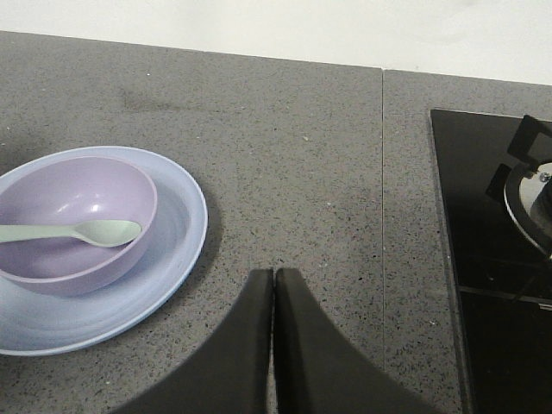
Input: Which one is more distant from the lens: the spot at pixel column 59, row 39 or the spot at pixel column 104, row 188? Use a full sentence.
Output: Between the spot at pixel column 104, row 188 and the spot at pixel column 59, row 39, the one that lies farther from the camera is the spot at pixel column 59, row 39.
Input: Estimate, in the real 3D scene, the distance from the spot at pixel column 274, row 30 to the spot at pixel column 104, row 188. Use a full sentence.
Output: The direct distance between the spot at pixel column 274, row 30 and the spot at pixel column 104, row 188 works out to 36.5 cm.
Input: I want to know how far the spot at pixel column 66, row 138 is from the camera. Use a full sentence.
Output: The spot at pixel column 66, row 138 sits 51.0 cm from the camera.
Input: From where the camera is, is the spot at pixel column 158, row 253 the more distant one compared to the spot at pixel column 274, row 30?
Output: no
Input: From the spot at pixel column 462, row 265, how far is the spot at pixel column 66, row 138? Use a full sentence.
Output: The actual distance between the spot at pixel column 462, row 265 and the spot at pixel column 66, row 138 is close to 45.1 cm.
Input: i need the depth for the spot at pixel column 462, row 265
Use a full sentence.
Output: The spot at pixel column 462, row 265 sits 38.1 cm from the camera.
